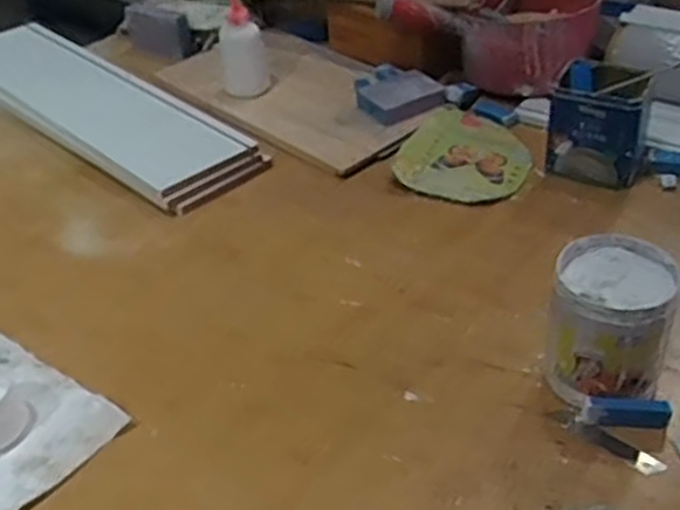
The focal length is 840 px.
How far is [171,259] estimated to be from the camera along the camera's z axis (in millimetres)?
889

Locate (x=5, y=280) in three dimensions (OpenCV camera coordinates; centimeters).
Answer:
(-33.9, 2.6, 86.7)

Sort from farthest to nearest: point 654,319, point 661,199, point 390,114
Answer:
point 390,114
point 661,199
point 654,319

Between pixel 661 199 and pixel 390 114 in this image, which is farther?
pixel 390 114

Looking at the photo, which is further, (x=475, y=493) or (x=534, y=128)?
(x=534, y=128)

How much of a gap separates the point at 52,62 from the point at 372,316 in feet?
2.284

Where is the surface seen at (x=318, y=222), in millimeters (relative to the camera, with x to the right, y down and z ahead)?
(-23, -36, 938)

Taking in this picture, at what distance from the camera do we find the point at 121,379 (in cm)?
75.2

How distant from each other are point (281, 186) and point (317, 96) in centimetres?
19.9

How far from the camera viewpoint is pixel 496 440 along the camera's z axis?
68.6 centimetres

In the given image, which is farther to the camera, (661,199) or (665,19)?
(665,19)

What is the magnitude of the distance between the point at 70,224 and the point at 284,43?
507 millimetres

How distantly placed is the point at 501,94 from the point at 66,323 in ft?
2.109

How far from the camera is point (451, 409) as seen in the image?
0.717m

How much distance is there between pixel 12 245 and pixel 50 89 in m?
0.389

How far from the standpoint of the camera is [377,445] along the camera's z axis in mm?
689

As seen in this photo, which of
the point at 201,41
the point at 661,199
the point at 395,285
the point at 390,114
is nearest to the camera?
the point at 395,285

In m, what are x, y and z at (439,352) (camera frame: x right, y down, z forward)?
(0.091, 0.089, 0.760)

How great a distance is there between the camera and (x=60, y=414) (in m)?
0.723

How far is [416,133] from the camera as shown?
1058 millimetres

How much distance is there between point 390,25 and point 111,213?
44.9 cm

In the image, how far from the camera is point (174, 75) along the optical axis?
1229mm

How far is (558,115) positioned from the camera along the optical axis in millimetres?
942
